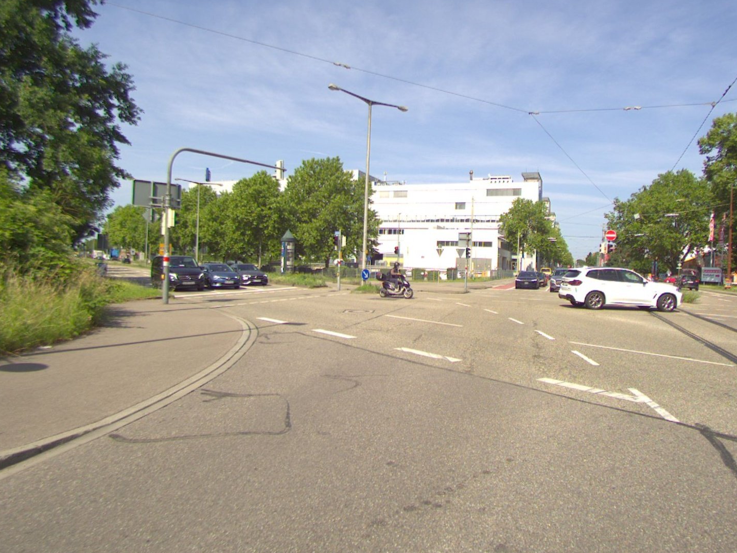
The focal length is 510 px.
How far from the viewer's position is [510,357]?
28.0 ft

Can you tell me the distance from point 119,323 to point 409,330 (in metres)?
6.33

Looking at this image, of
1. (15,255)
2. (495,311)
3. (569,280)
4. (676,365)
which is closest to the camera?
(676,365)

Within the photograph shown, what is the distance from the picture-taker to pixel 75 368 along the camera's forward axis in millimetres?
6705

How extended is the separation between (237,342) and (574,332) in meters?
7.64

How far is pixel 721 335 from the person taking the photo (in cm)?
1194

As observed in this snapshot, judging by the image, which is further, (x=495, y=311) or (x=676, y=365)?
(x=495, y=311)

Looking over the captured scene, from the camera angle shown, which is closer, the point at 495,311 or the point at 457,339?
the point at 457,339

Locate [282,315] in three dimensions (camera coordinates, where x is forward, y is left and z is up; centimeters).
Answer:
(1467, 246, -107)

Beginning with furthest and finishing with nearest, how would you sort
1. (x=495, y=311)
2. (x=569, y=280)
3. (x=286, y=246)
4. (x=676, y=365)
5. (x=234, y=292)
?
(x=286, y=246)
(x=234, y=292)
(x=569, y=280)
(x=495, y=311)
(x=676, y=365)

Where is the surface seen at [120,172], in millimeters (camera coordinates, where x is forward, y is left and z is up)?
(30018, 14399, 5829)

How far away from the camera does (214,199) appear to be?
253 feet

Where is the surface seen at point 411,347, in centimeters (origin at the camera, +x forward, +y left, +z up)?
(940, -80, -125)

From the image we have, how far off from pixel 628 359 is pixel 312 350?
5354 mm

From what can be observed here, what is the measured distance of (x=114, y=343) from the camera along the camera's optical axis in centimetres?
868

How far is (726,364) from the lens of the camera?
26.7 ft

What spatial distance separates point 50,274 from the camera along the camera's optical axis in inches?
377

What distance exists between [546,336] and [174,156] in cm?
1374

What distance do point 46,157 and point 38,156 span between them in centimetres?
681

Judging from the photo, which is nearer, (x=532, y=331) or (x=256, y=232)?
(x=532, y=331)

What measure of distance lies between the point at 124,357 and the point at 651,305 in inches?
812

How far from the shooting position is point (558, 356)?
873 centimetres

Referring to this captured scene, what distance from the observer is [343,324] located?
12654mm
